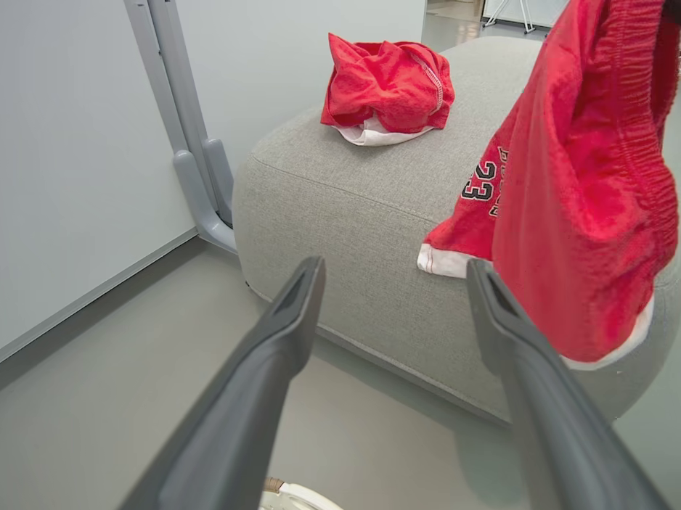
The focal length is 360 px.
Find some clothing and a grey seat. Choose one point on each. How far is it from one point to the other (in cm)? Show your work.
Clothing: pixel (389, 89), depth ≈ 40.2 cm
Grey seat: pixel (337, 200), depth ≈ 39.7 cm
Offset in the image plane ≈ 14.0 cm
Depth offset = 40.2 - 39.7 = 0.5 cm
Straight-line distance = √(offset in the image plane² + depth offset²) = √(14.0² + 0.5²) = 14.0 cm
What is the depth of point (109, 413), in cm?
50.0
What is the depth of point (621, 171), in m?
0.21
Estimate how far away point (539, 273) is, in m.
0.23
